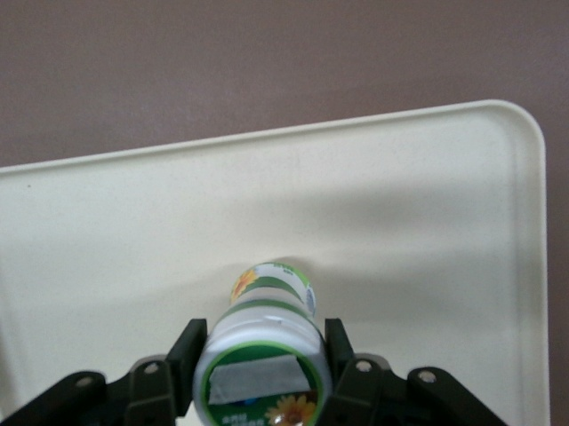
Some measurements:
**Question:** what's the real distance the green gum seen at (264, 355) to the cream tray seen at (418, 222)
A rough figure will do.
**Answer:** about 0.15 metres

**Question:** Which one is more distant from the lens: the green gum seen at (264, 355) or pixel (532, 256)?
**Answer:** pixel (532, 256)

**Question:** In terms of distance to the camera, which is greater: pixel (252, 313) or the cream tray seen at (418, 222)?
**Answer:** the cream tray seen at (418, 222)

